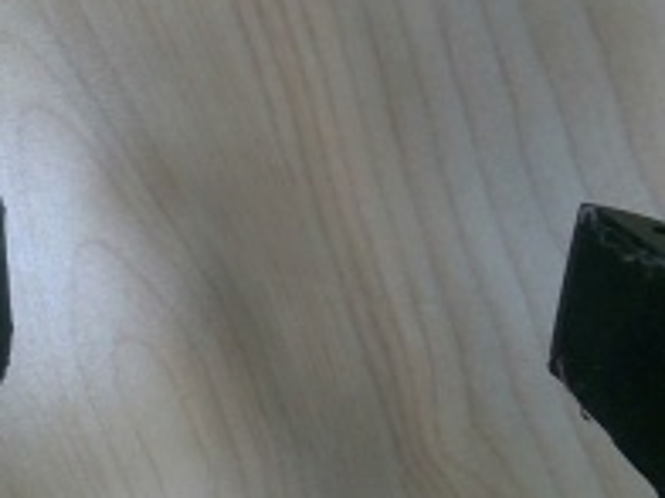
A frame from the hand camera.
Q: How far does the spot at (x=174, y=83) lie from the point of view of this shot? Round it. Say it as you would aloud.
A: six inches
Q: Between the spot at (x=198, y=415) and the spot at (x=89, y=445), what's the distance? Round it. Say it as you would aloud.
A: one inch
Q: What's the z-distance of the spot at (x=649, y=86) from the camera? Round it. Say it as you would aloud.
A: six inches
